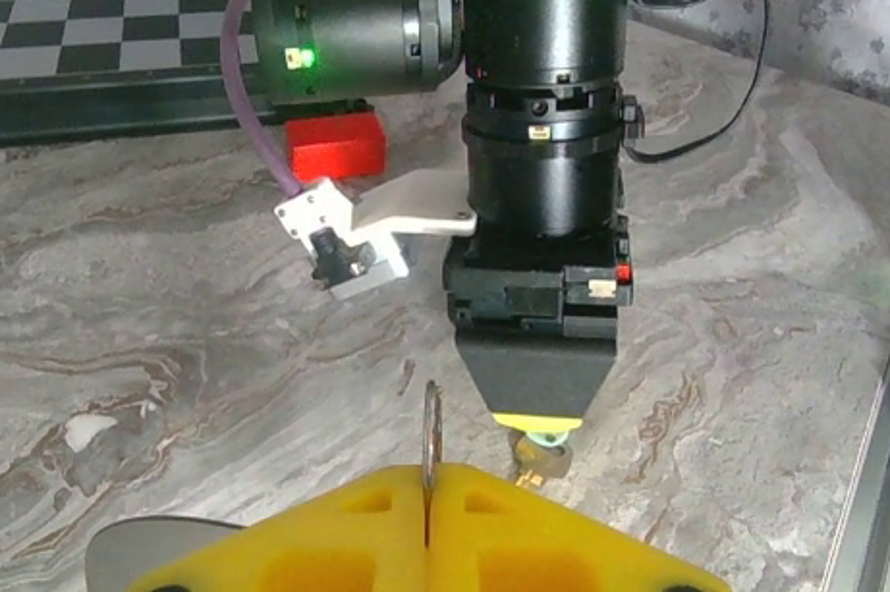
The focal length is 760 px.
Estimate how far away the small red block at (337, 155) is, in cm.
48.7
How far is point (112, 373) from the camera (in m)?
0.36
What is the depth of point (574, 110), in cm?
24.2
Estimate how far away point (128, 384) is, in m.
0.36
